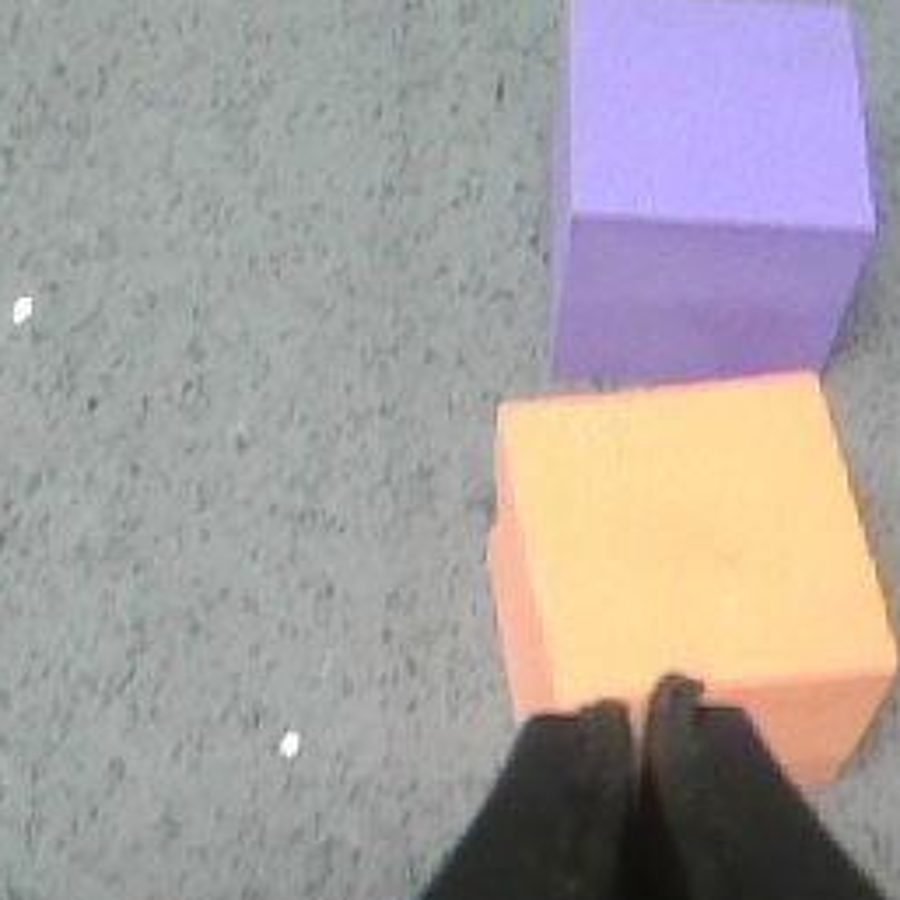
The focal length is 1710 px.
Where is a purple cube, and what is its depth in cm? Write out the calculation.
Location: (709, 173)
Opposite edges: (555, 185), (870, 185)
Size in the image = 870 − 555 = 315 px
Real size ≈ 6.3 cm
Depth = focal length × real size / size in the image = 1710 × 6.3 / 315 = 34.2 cm
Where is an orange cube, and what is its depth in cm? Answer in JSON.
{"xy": [688, 558], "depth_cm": 29.2}
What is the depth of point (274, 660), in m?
0.340
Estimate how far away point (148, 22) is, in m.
0.424
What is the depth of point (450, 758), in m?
0.333
